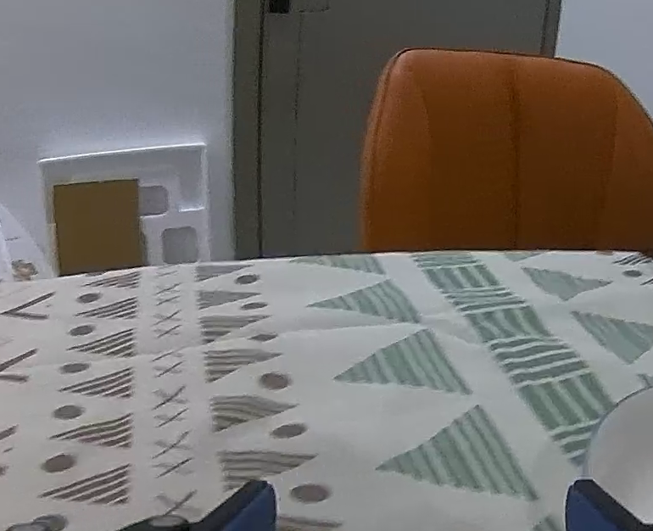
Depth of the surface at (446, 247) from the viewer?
That's 29.3 inches.
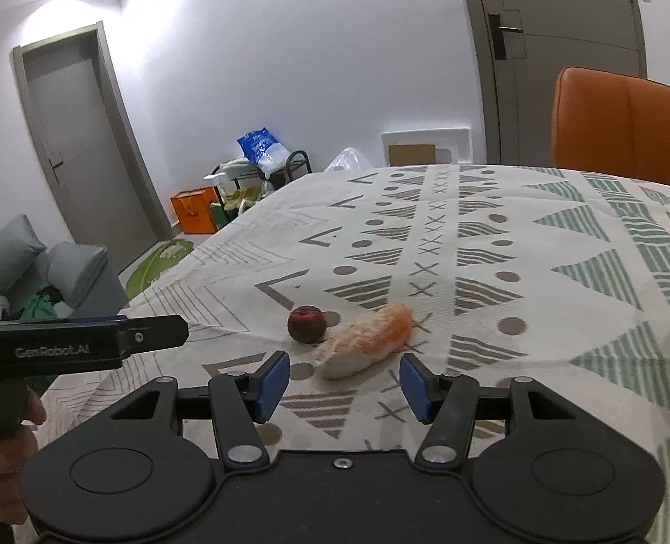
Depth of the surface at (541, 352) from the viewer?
That's 6.3 inches.
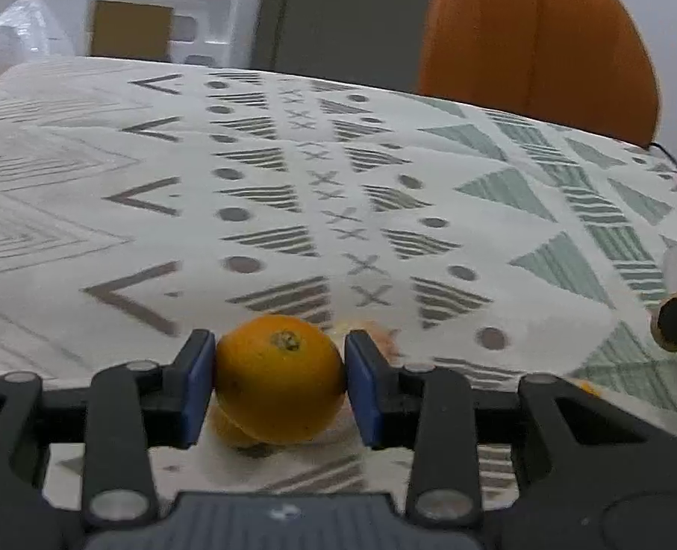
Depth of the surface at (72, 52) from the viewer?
That's 53.9 inches.
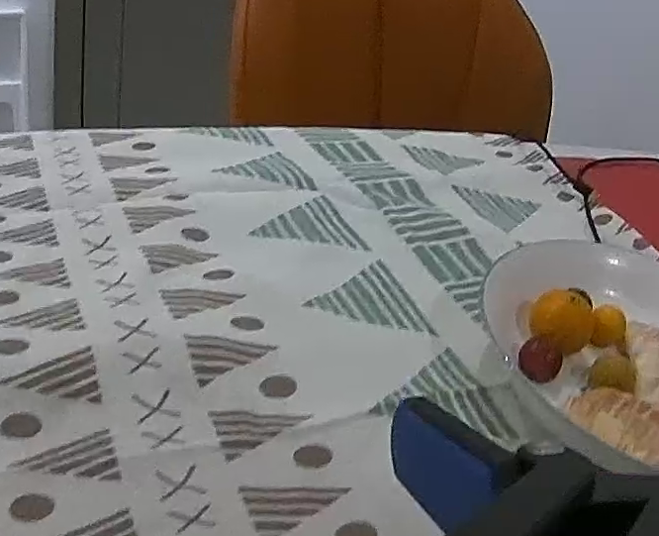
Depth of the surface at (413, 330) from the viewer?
That's 16.5 inches.
